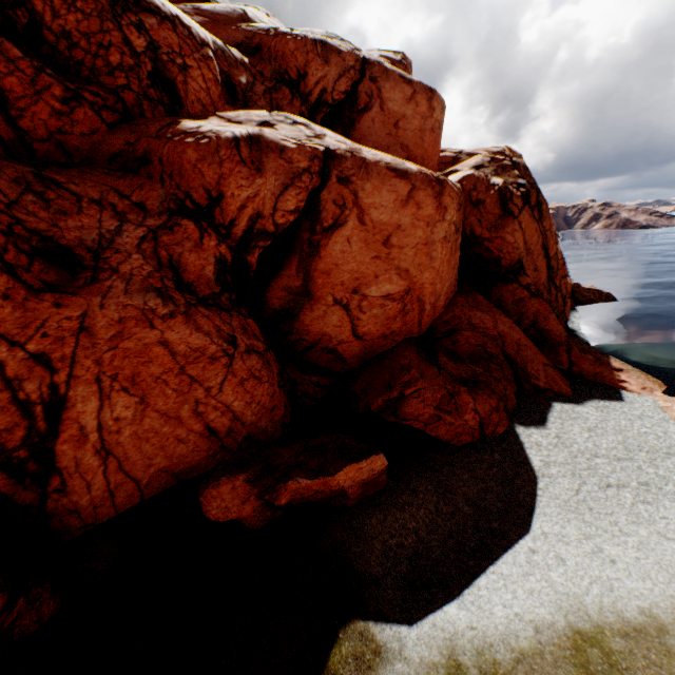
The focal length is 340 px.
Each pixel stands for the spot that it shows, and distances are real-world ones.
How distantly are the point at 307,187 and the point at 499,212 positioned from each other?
15744 mm

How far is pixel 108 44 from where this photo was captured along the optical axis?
566 inches

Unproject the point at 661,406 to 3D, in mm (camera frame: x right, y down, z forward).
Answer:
(18423, 3924, 19172)

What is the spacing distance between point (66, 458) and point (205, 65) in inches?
768

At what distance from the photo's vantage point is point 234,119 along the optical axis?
16906mm

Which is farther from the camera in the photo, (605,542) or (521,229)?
(521,229)

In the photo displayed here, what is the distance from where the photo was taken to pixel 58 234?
10836 millimetres

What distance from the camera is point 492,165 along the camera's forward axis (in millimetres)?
26812

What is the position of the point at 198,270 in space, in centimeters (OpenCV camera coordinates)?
(-563, -272, 1370)

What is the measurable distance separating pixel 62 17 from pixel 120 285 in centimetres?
1219

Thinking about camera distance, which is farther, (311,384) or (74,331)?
(311,384)

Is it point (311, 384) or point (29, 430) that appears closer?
point (29, 430)

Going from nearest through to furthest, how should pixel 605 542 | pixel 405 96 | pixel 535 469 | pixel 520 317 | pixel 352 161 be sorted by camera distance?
1. pixel 605 542
2. pixel 535 469
3. pixel 352 161
4. pixel 520 317
5. pixel 405 96

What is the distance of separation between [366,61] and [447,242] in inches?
710

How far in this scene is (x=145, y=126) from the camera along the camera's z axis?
586 inches

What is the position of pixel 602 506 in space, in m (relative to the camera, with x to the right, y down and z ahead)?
(9.55, 6.09, 12.15)

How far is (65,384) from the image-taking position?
10375 mm

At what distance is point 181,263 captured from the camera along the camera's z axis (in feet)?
43.8

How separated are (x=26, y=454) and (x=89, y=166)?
1104cm

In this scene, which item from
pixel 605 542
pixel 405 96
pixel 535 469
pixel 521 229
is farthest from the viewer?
pixel 405 96

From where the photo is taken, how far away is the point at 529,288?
2356 centimetres

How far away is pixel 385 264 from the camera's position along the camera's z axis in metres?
17.4

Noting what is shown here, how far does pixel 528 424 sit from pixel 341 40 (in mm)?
30732
